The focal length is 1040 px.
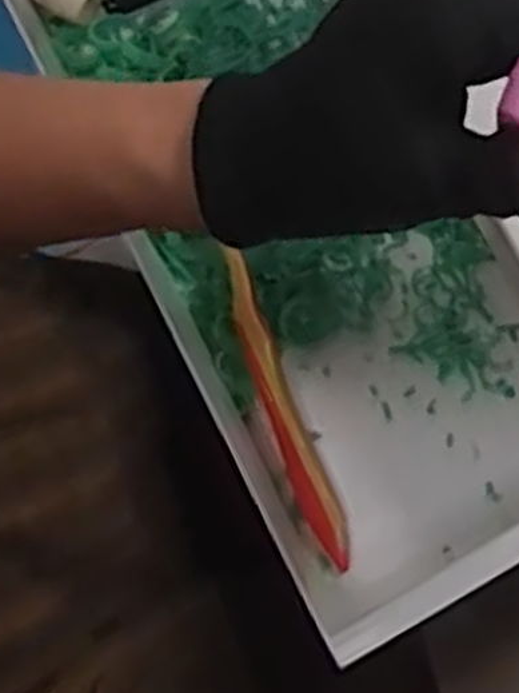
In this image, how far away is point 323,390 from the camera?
46.1 centimetres

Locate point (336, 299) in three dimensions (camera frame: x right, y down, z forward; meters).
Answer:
(0.035, -0.021, 0.466)

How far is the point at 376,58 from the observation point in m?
0.263

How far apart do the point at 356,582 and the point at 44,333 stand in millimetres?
197

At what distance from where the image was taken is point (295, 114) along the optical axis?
27.5 centimetres

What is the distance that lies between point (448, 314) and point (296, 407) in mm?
77

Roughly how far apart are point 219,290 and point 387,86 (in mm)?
222

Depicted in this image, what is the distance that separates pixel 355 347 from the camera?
1.517 ft

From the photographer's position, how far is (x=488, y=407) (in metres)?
0.447

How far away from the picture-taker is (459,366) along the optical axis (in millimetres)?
452

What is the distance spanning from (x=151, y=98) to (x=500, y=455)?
223 mm

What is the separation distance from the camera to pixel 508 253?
46.1cm

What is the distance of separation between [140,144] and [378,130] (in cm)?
7.8

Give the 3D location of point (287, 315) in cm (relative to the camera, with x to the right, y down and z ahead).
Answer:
(1.3, -1.4, 46.3)

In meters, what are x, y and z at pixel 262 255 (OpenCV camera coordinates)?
(0.002, -0.041, 0.468)

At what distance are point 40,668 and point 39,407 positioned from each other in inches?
2.56

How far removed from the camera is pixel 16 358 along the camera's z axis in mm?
291

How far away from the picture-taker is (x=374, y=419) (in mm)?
455
